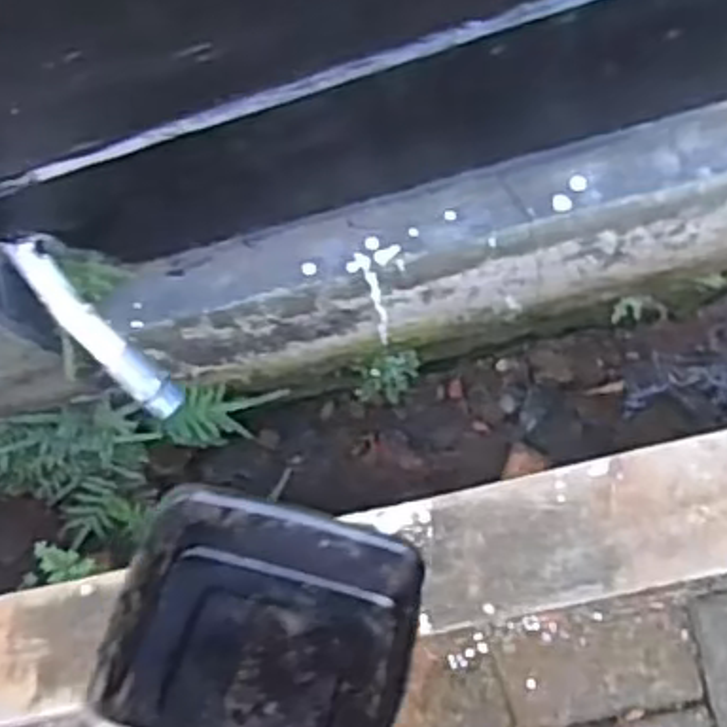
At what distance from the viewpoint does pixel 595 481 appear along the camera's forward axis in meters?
1.079

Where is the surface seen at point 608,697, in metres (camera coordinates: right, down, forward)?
(0.273, 0.374, 1.215)

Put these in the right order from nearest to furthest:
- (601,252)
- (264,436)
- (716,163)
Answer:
(716,163) → (601,252) → (264,436)

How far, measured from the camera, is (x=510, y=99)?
1.131 m

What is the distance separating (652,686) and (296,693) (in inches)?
28.69

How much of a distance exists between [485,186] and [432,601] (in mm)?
447

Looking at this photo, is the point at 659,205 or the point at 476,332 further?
the point at 476,332

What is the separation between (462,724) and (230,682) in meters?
0.679

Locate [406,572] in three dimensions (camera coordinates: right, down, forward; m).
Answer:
(0.025, 0.122, 0.628)

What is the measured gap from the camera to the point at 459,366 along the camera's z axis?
1.707 meters

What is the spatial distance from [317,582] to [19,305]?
0.548m

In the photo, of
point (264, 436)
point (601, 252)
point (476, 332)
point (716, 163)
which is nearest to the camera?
point (716, 163)

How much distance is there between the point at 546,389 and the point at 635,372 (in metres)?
0.140

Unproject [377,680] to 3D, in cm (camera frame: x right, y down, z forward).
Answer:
(0.8, 18.2, 61.6)

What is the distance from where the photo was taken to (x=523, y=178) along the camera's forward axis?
1.187 metres

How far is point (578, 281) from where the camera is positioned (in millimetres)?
1415

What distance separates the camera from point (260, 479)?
1.733 m

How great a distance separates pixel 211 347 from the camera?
4.343ft

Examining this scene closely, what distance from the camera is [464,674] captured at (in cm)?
121.9

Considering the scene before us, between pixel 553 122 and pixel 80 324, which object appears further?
pixel 553 122

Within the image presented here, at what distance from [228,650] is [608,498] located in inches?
22.13

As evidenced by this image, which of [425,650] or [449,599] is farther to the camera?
[425,650]

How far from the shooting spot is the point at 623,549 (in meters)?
1.069
